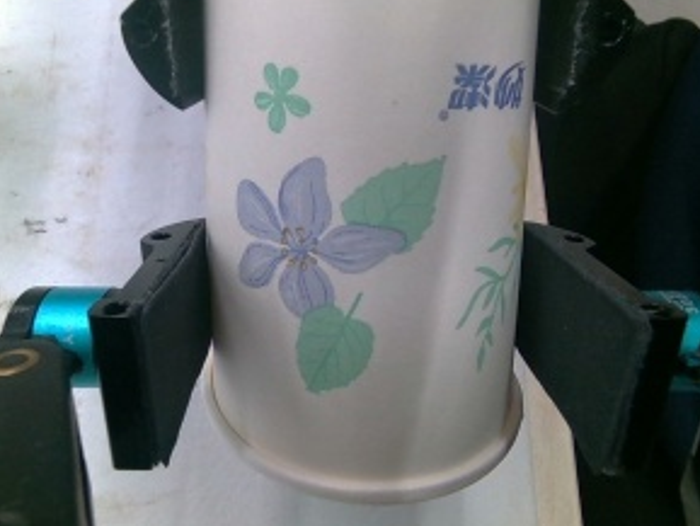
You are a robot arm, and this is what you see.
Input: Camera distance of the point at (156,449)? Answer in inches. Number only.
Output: 2.9
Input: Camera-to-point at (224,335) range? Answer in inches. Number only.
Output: 3.5
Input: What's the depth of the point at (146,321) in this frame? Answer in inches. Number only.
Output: 2.7
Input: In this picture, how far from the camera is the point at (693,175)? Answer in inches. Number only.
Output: 10.1
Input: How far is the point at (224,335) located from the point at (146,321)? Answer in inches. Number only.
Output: 0.9
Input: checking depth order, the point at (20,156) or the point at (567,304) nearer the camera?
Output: point at (567,304)
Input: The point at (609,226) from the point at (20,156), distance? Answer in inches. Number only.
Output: 11.2
